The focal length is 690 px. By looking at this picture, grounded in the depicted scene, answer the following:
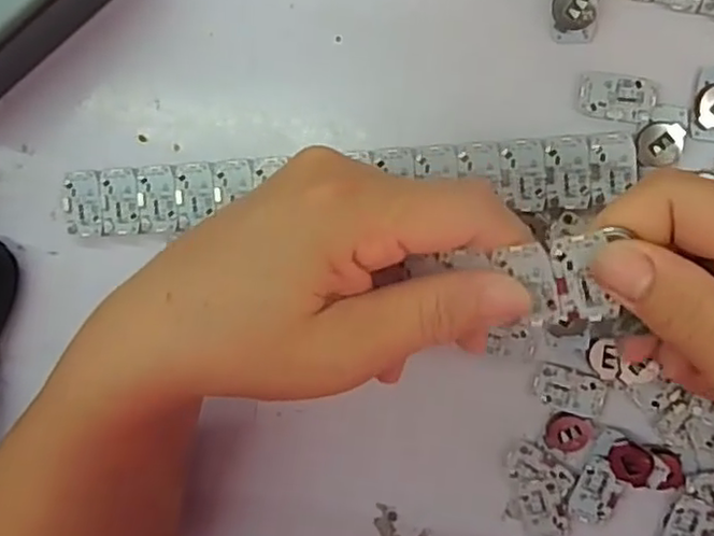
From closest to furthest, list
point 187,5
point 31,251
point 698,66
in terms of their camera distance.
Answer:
point 698,66 < point 187,5 < point 31,251

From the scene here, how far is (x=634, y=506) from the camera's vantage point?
0.305 metres

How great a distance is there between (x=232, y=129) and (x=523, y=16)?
13.6 cm

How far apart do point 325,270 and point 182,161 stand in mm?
143

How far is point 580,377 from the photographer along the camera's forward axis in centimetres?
29.8

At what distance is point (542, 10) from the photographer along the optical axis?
0.272m

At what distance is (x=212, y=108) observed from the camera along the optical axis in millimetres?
310

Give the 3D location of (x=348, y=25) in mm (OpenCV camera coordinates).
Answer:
(-3, -105, 291)

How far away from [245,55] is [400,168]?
8.6cm

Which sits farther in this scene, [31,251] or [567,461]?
[31,251]

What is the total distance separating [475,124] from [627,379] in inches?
4.94

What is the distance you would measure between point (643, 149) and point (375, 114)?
0.113 metres

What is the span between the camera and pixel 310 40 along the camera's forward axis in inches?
11.61

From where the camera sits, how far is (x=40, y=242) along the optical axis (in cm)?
33.6

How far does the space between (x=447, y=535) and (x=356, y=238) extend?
0.624 ft

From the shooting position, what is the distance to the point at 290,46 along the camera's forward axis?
29.7 cm

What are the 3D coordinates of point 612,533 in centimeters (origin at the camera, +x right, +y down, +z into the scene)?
(11.3, 11.5, 31.0)

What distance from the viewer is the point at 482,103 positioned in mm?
286

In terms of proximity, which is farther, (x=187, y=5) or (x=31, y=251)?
(x=31, y=251)

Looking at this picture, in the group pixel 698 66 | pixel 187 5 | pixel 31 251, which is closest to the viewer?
pixel 698 66

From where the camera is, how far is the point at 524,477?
1.013ft

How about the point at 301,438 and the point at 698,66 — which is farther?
the point at 301,438

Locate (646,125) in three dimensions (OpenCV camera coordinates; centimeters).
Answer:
(11.8, -5.8, 27.3)
